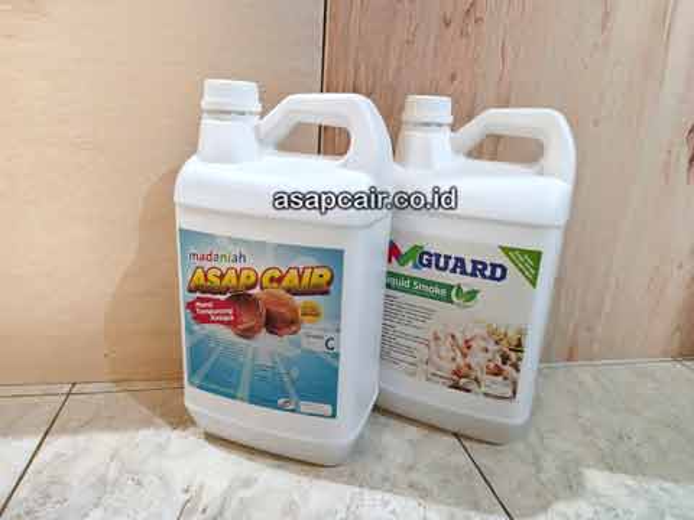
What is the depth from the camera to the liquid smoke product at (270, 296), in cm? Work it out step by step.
Edge pixels: (294, 94), (270, 453)
Physical span parallel to the image plane ≈ 34.3 cm
Span in pixels = sqrt((294 - 270)^2 + (453 - 94)^2) = 360 px
Focal length ≈ 460 px
Distance = focal length * physical span / span in pixels = 460 * 34.3 / 360 = 43.8 cm
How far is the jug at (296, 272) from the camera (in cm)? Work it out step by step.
Edge pixels: (299, 93), (270, 453)
Physical span parallel to the image plane ≈ 34.4 cm
Span in pixels = sqrt((299 - 270)^2 + (453 - 93)^2) = 361 px
Distance = focal length * physical span / span in pixels = 460 * 34.4 / 361 = 43.8 cm
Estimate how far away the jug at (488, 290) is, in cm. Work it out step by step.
Edge pixels: (497, 108), (458, 434)
Physical span parallel to the image plane ≈ 34.5 cm
Span in pixels = sqrt((497 - 458)^2 + (434 - 108)^2) = 328 px
Distance = focal length * physical span / span in pixels = 460 * 34.5 / 328 = 48.4 cm
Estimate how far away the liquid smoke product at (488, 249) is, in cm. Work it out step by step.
Edge pixels: (493, 108), (452, 432)
Physical span parallel to the image plane ≈ 34.2 cm
Span in pixels = sqrt((493 - 452)^2 + (432 - 108)^2) = 327 px
Distance = focal length * physical span / span in pixels = 460 * 34.2 / 327 = 48.1 cm
